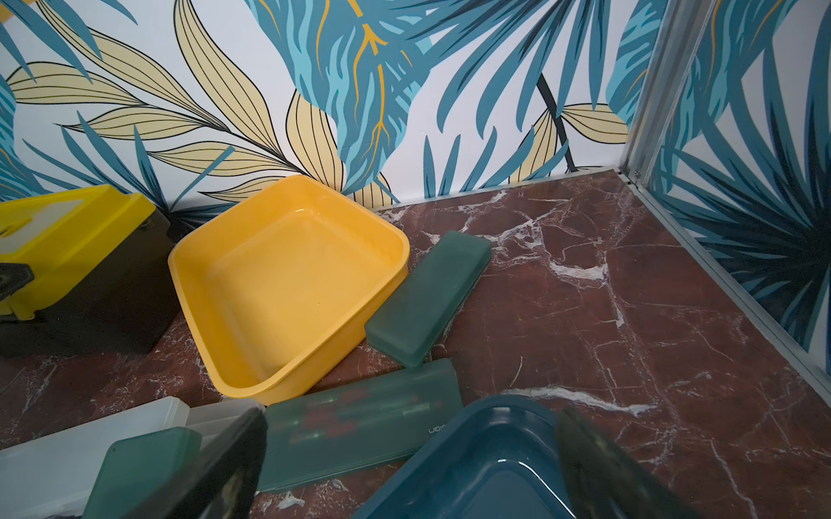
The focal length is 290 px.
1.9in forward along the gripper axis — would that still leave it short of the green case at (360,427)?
Yes
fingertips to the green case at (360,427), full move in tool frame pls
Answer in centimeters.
Move 4.6cm left, 16.9cm down and 11.4cm forward.
